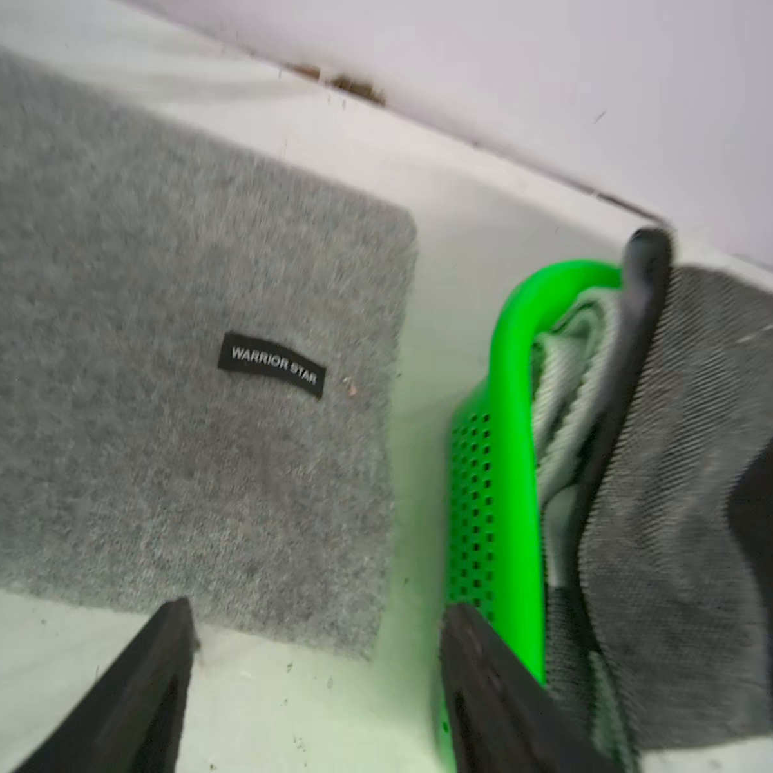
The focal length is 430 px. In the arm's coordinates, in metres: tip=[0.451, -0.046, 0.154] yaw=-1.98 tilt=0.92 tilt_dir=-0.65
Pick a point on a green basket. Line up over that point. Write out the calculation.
Green basket: at (494, 578)
Where the gripper would land: (251, 603)
Error right in the picture ≈ 0.085 m
Error up in the picture ≈ 0.010 m
Picture right, in the arm's axes = (cos(yaw), sin(yaw)) = (cos(-1.98), sin(-1.98)) = (-0.398, -0.917)
Picture up, in the arm's axes = (-sin(yaw), cos(yaw)) = (0.917, -0.398)
Move = error right × picture right + error up × picture up = 0.085 × (-0.398, -0.917) + 0.010 × (0.917, -0.398) = (-0.025, -0.082) m
New position = tip + move = (0.451, -0.046) + (-0.025, -0.082) = (0.426, -0.128) m
Length of the move = √((-0.025)² + (-0.082)²) = 0.086 m
Lined up to begin with (within 0.02 m)? 0.086 ≥ 0.02, so no
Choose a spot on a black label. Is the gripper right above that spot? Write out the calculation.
Black label: at (249, 355)
Where the gripper would land: (251, 603)
Error right in the picture ≈ -0.013 m
Error up in the picture ≈ 0.099 m
Picture right, in the arm's axes = (cos(yaw), sin(yaw)) = (cos(-1.98), sin(-1.98)) = (-0.398, -0.917)
Picture up, in the arm's axes = (-sin(yaw), cos(yaw)) = (0.917, -0.398)
Move = error right × picture right + error up × picture up = -0.013 × (-0.398, -0.917) + 0.099 × (0.917, -0.398) = (0.096, -0.027) m
New position = tip + move = (0.451, -0.046) + (0.096, -0.027) = (0.547, -0.073) m
Length of the move = √(0.096² + (-0.027)²) = 0.100 m
Lined up (within 0.02 m)? 0.100 ≥ 0.02, so no
